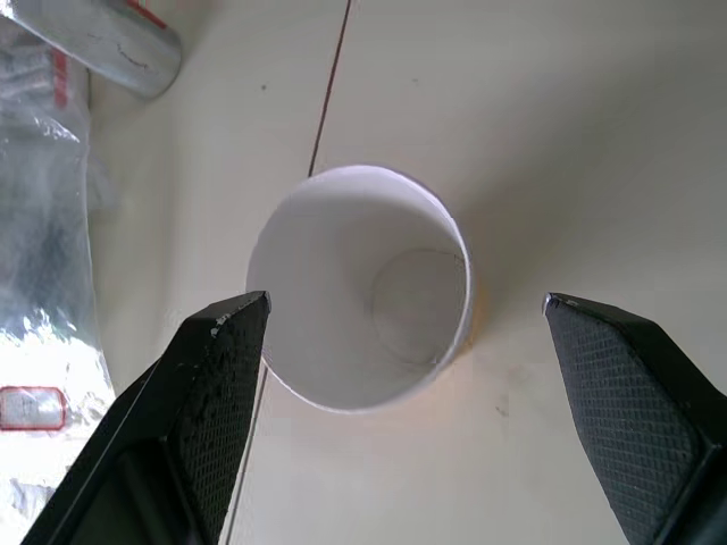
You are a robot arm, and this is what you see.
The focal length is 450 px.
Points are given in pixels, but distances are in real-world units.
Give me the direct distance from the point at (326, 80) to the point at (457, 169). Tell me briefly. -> Roughly 9.1 centimeters in a straight line.
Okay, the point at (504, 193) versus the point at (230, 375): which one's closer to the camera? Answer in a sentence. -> The point at (230, 375) is nearer the lens.
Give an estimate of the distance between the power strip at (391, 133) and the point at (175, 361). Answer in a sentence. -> This photo doesn't show any power strip.
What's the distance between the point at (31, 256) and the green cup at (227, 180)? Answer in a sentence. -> This photo doesn't show any green cup.
